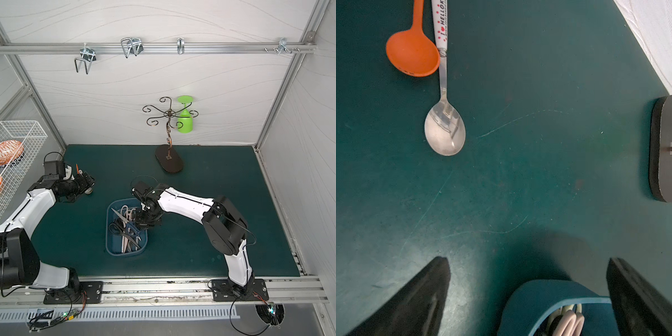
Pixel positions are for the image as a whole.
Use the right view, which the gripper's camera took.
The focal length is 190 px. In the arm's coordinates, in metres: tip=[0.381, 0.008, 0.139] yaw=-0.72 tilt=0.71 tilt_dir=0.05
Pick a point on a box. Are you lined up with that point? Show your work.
Box: at (542, 294)
Going straight down, the gripper lands at: (467, 213)
Gap right in the image: about 0.069 m
Gap up in the image: about -0.082 m
Image right, in the arm's axes = (cos(yaw), sin(yaw)) = (cos(-0.72), sin(-0.72)) = (0.752, -0.659)
Image up, in the arm's axes = (-sin(yaw), cos(yaw)) = (0.659, 0.752)
Move = gap right * image right + gap up * image up = 0.069 * (0.752, -0.659) + (-0.082) * (0.659, 0.752) = (-0.002, -0.107) m
Goal = tip + move = (0.381, 0.008) + (-0.002, -0.107) = (0.379, -0.099) m
Length of the move = sqrt((-0.002)^2 + (-0.107)^2) = 0.107 m
Lined up (within 0.02 m)? 0.107 >= 0.02, so no
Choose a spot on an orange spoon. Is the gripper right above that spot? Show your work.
Orange spoon: at (413, 52)
Going straight down, the gripper lands at: (467, 213)
Gap right in the image: about -0.050 m
Gap up in the image: about 0.142 m
Image right, in the arm's axes = (cos(yaw), sin(yaw)) = (cos(-0.72), sin(-0.72)) = (0.752, -0.659)
Image up, in the arm's axes = (-sin(yaw), cos(yaw)) = (0.659, 0.752)
Move = gap right * image right + gap up * image up = -0.050 * (0.752, -0.659) + 0.142 * (0.659, 0.752) = (0.056, 0.140) m
Goal = tip + move = (0.381, 0.008) + (0.056, 0.140) = (0.437, 0.148) m
Length of the move = sqrt(0.056^2 + 0.140^2) = 0.151 m
Lined up (within 0.02 m)? 0.151 >= 0.02, so no
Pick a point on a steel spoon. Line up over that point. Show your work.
Steel spoon: at (444, 131)
Going straight down, the gripper lands at: (467, 213)
Gap right in the image: about -0.026 m
Gap up in the image: about 0.078 m
Image right, in the arm's axes = (cos(yaw), sin(yaw)) = (cos(-0.72), sin(-0.72)) = (0.752, -0.659)
Image up, in the arm's axes = (-sin(yaw), cos(yaw)) = (0.659, 0.752)
Move = gap right * image right + gap up * image up = -0.026 * (0.752, -0.659) + 0.078 * (0.659, 0.752) = (0.032, 0.076) m
Goal = tip + move = (0.381, 0.008) + (0.032, 0.076) = (0.413, 0.084) m
Length of the move = sqrt(0.032^2 + 0.076^2) = 0.082 m
Lined up to begin with (within 0.02 m)? 0.082 >= 0.02, so no
